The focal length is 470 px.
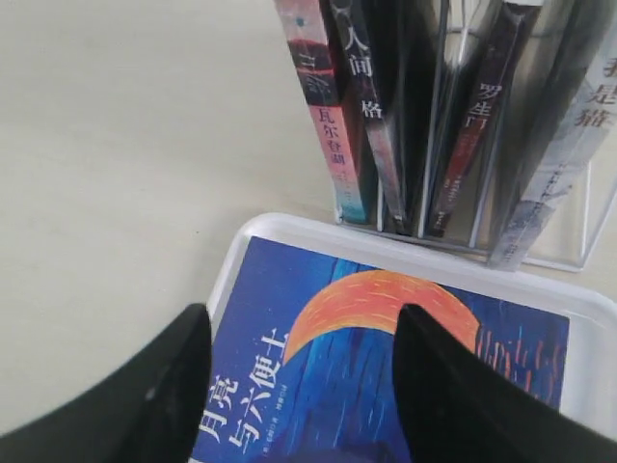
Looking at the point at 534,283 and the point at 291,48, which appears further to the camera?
the point at 534,283

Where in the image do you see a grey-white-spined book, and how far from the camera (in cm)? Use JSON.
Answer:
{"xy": [569, 135], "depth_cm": 18.1}

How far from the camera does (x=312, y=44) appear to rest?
0.184m

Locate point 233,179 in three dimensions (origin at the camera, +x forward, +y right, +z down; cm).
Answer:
(39.3, -6.1, -2.6)

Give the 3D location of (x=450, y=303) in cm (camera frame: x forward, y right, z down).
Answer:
(30.0, 9.0, 5.8)

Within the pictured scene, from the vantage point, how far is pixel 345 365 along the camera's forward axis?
0.300 m

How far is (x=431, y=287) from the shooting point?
1.009ft

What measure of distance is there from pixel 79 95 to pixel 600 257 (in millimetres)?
468

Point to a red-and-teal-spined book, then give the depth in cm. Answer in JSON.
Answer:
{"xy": [328, 116], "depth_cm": 22.8}

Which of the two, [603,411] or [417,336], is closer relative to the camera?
[417,336]

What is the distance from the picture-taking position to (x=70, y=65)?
19.53 inches

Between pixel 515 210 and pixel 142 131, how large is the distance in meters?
0.331

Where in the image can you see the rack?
(439, 126)

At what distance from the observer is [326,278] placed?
32.8 centimetres

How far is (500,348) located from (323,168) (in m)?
0.181

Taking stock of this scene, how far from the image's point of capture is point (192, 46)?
46.9 centimetres

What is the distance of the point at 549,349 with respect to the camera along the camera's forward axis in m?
0.277

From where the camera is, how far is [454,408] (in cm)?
8.1

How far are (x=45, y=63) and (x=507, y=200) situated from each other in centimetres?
48.2

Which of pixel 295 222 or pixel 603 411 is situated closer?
pixel 603 411
